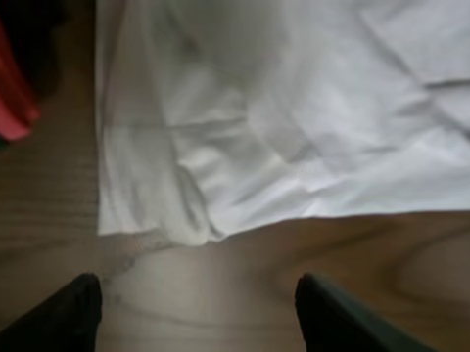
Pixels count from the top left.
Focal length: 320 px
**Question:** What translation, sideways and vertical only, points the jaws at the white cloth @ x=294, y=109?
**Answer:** 57 mm right / 25 mm up.

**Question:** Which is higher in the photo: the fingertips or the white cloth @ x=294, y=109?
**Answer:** The white cloth @ x=294, y=109.

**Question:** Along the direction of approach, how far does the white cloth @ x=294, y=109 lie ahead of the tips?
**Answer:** 116 mm.

